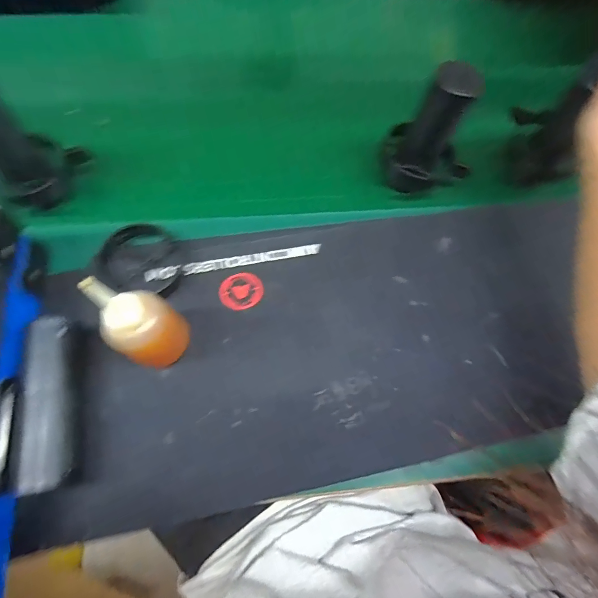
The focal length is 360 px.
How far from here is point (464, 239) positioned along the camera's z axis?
1.576 ft

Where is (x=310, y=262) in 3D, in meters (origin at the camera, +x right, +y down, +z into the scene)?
(0.016, -0.048, 0.468)

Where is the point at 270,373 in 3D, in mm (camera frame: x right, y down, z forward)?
(-35, 94, 446)

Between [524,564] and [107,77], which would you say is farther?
[107,77]

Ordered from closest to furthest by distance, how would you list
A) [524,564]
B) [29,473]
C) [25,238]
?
1. [524,564]
2. [29,473]
3. [25,238]

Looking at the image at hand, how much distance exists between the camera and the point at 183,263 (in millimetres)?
453

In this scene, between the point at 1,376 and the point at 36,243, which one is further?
the point at 36,243

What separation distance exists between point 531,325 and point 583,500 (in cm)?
20.9

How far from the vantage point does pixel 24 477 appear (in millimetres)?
326

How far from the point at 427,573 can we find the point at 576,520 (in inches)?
5.51

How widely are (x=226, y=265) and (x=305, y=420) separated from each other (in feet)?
0.717

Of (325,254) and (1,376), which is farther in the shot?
(325,254)

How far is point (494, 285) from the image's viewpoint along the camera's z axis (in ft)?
1.554

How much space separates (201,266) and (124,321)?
0.501ft

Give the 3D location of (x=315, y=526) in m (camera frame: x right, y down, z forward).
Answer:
(0.021, 0.291, 0.454)

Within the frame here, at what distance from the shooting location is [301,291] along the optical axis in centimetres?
46.3

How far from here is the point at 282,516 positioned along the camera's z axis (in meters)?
0.476

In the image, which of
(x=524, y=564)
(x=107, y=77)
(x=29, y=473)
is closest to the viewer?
(x=524, y=564)

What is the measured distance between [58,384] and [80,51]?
62.1cm

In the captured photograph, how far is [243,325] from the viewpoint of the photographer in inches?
17.55

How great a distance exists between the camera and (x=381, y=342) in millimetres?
473

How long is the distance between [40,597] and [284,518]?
22.91 inches

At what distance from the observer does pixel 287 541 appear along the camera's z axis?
17.72 inches
